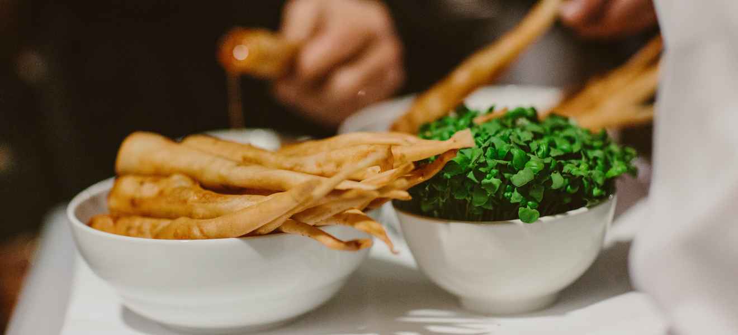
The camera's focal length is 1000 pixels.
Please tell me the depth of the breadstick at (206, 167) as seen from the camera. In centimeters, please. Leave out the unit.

48.3

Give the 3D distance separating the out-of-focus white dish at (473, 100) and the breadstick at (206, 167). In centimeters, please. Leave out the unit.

33.9

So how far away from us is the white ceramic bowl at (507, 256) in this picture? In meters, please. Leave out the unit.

0.462

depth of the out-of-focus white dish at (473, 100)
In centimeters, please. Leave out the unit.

77.7

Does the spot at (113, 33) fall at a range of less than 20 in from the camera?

No

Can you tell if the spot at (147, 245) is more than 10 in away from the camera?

Yes

